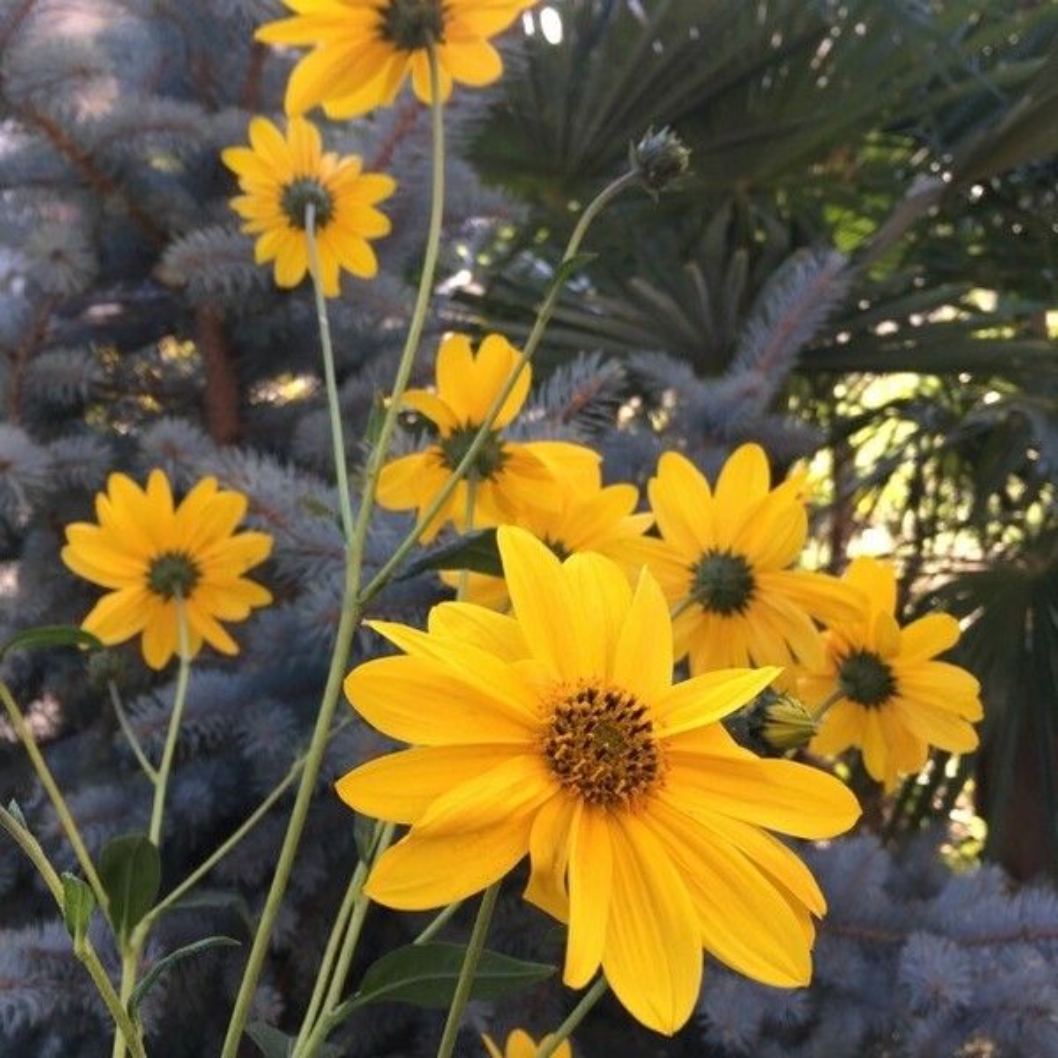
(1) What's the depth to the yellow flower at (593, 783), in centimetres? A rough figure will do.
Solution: 31
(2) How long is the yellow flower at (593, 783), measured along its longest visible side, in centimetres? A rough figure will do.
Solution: 9
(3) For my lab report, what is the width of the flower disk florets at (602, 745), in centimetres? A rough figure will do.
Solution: 2
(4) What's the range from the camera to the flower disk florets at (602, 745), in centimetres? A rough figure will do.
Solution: 31
